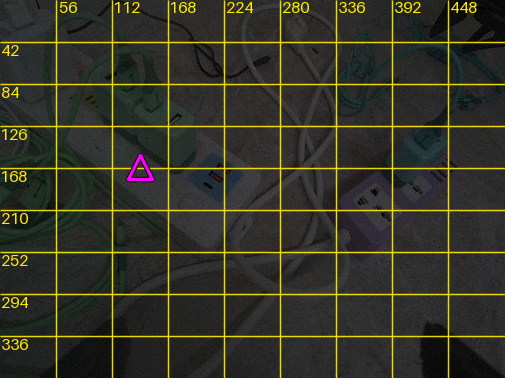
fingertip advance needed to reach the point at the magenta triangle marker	15.5cm
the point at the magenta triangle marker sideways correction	10.1cm to the left
